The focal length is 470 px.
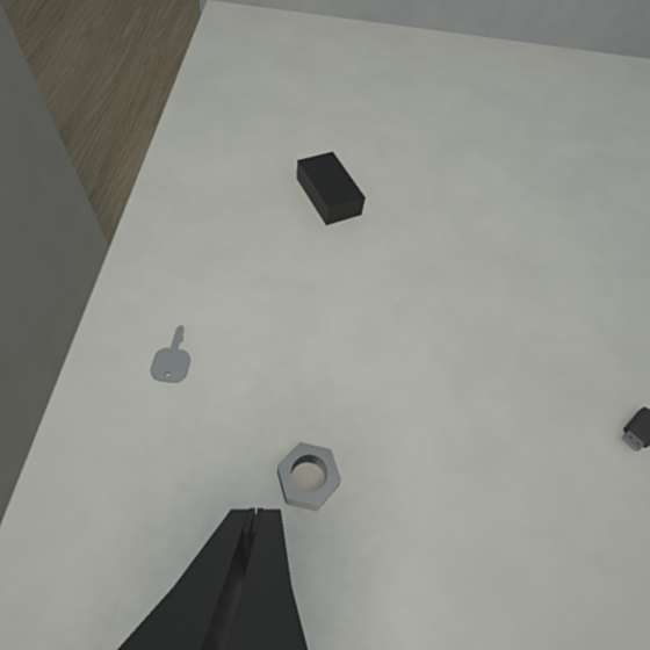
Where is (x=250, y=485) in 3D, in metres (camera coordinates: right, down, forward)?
(-0.052, 0.112, 0.329)

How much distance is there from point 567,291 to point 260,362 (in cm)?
29.6

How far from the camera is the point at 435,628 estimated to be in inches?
11.62

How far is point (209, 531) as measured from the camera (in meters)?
0.31

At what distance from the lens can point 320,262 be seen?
1.438ft

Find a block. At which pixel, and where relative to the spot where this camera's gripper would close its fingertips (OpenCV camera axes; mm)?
(330, 188), offset (28, -203, 294)

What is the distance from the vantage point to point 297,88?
576 mm

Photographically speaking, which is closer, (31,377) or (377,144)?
(377,144)

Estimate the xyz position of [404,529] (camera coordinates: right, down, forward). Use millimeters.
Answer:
(55, 140, 324)

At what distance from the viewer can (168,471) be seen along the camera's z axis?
329 mm

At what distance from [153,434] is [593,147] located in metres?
0.58

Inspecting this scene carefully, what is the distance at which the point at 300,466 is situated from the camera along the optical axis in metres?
0.34

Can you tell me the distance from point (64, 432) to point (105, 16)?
227.5cm

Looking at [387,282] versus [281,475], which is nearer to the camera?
[281,475]

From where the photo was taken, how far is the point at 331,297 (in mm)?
419

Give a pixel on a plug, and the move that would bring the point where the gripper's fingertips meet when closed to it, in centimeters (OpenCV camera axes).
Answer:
[637, 431], offset (26.8, 1.2, 20.7)

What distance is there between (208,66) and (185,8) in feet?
6.26

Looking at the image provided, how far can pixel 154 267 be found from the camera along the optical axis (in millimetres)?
418

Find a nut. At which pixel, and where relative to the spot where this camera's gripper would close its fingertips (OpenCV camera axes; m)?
(316, 459), offset (0.017, 0.023, 0.167)

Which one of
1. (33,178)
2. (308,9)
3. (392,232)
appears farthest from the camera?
(33,178)

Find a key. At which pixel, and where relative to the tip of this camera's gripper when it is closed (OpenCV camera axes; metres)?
(171,361), offset (-0.097, -0.042, 0.206)
